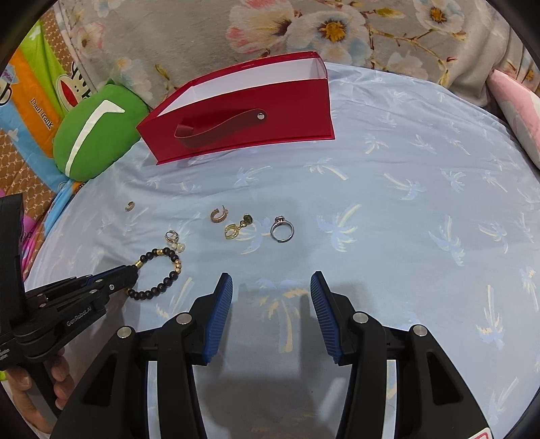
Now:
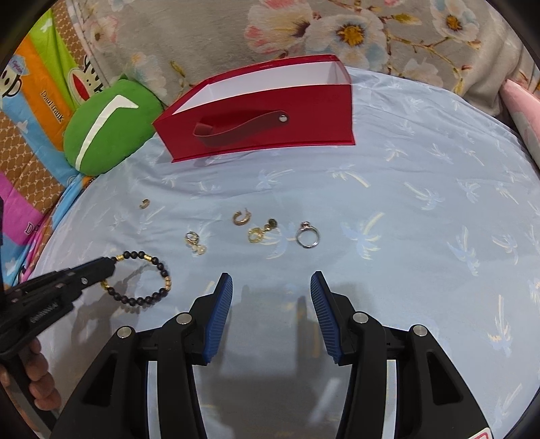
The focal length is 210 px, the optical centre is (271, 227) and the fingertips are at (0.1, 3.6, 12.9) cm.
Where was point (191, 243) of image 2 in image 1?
[171, 241]
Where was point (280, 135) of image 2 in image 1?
[259, 133]
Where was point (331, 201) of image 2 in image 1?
[307, 195]
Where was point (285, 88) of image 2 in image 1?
[263, 86]
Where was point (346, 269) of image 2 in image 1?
[319, 262]
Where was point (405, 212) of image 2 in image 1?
[384, 203]
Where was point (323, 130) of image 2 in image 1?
[301, 125]
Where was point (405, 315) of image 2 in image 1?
[385, 308]
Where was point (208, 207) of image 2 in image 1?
[188, 206]
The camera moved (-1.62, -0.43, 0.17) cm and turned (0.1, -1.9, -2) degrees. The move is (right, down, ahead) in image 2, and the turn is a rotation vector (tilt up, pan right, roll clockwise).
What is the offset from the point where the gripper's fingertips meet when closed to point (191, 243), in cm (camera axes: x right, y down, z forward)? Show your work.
Same point in image 1: (171, 241)
Lens distortion: too large to triangulate
Depth ≈ 20.1 cm
Right of the camera ≈ -8.1 cm
Down from the camera ≈ 1.6 cm
Offset = (right, down, depth) − fingertips = (-8.1, 1.6, 20.1) − (0.1, 3.6, 12.9) = (-8.2, -2.0, 7.2) cm
Is that point where the fingertips would close? no
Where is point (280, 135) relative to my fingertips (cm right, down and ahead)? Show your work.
Same point in image 1: (259, 133)
Lens distortion: too large to triangulate
Depth ≈ 28.5 cm
Right of the camera ≈ 1.3 cm
Down from the camera ≈ -13.3 cm
Offset = (right, down, depth) − fingertips = (1.3, -13.3, 28.5) − (0.1, 3.6, 12.9) = (1.2, -16.9, 15.6) cm
Is that point where the fingertips would close? no
